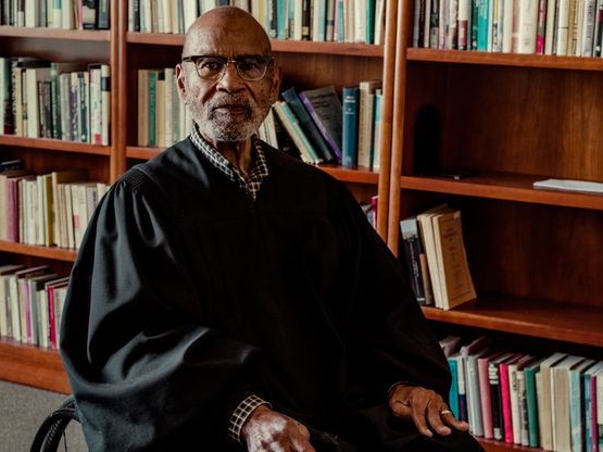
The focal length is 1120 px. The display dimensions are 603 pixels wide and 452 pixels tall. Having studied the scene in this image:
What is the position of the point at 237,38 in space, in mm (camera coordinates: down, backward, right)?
(-385, -2309, -132)

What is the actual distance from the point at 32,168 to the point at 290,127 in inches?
50.6

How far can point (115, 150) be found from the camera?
3793 millimetres

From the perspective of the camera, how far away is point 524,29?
3108 mm

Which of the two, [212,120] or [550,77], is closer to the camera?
[212,120]

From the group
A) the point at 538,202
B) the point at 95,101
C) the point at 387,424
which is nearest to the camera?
the point at 387,424

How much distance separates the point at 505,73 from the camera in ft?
11.2

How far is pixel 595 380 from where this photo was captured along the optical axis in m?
3.18

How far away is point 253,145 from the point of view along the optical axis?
246cm

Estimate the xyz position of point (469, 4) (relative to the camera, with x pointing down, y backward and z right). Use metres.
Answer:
(-0.62, -3.18, 0.48)

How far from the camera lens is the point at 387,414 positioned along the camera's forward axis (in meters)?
2.25

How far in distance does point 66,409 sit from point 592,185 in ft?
5.50

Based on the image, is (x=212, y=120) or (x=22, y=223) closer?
(x=212, y=120)

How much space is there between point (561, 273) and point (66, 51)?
198cm

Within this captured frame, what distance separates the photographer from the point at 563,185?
318 centimetres

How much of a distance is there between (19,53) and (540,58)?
6.95 feet

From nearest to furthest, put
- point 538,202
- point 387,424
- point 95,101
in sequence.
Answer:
1. point 387,424
2. point 538,202
3. point 95,101

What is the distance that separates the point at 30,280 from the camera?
4.12 m

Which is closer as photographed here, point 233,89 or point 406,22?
point 233,89

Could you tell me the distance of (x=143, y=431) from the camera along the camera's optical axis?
81.7 inches

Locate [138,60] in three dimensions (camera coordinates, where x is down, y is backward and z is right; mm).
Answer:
(-561, -3801, -552)

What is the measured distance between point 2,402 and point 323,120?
152 centimetres

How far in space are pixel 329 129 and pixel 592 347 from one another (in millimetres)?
1054
